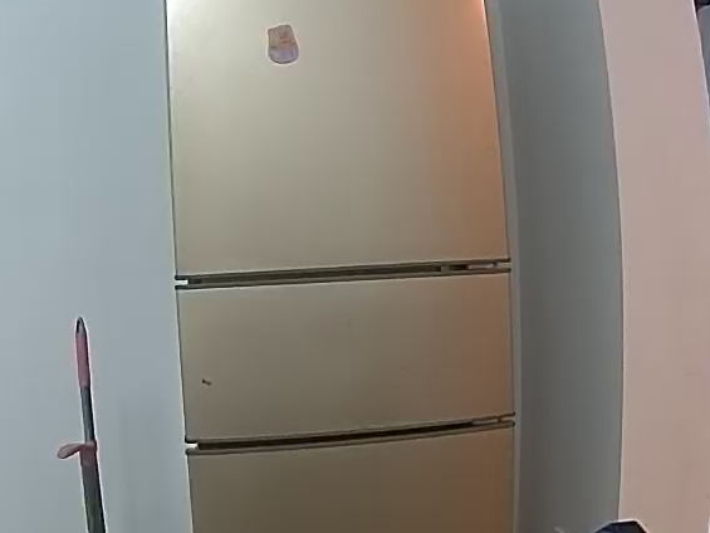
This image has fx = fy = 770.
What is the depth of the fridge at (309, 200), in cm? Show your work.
True size ≈ 51.3 cm
Opposite edges: (174, 205), (503, 193)
Size in the image = √((503 - 174)² + (205 - 193)²) = 329 px
Depth = focal length × true size / size in the image = 770 × 51.3 / 329 = 120.1 cm
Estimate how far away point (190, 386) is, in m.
1.141
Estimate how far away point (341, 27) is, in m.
1.145
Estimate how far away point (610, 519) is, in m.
1.319
